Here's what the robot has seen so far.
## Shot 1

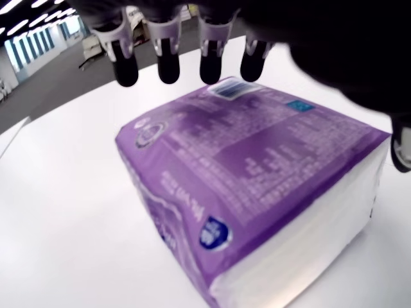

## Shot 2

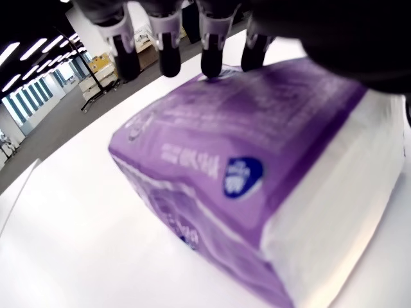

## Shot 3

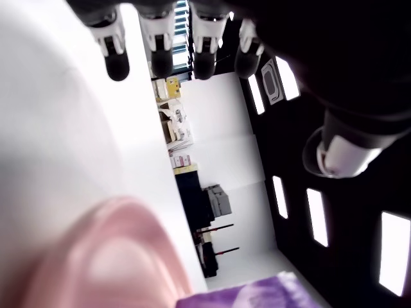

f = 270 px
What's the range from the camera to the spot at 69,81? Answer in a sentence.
The distance between the lens and the spot at 69,81 is 4.1 inches.

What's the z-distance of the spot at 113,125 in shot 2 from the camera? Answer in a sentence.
The camera depth at the spot at 113,125 in shot 2 is 18.5 inches.

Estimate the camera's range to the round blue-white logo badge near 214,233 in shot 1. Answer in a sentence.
The round blue-white logo badge near 214,233 in shot 1 sits 3.2 inches from the camera.

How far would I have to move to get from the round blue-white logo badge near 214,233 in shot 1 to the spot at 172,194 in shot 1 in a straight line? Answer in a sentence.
Between the round blue-white logo badge near 214,233 in shot 1 and the spot at 172,194 in shot 1, the distance is 1.1 inches.

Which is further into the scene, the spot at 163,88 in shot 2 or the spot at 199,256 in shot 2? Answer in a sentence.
Looking at the spot at 163,88 in shot 2 and the spot at 199,256 in shot 2, the one further back is the spot at 163,88 in shot 2.

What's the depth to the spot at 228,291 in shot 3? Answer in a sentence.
From the look of it, the spot at 228,291 in shot 3 is 4.3 inches from the camera.

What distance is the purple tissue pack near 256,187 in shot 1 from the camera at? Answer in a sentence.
From the look of it, the purple tissue pack near 256,187 in shot 1 is 3.6 inches from the camera.

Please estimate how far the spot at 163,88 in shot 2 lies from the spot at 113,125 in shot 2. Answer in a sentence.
The real-world distance between the spot at 163,88 in shot 2 and the spot at 113,125 in shot 2 is approximately 4.5 inches.

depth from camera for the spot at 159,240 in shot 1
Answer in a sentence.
The distance from the camera to the spot at 159,240 in shot 1 is 7.4 inches.

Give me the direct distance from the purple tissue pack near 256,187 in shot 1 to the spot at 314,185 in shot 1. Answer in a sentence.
The purple tissue pack near 256,187 in shot 1 and the spot at 314,185 in shot 1 are 0.8 inches apart.

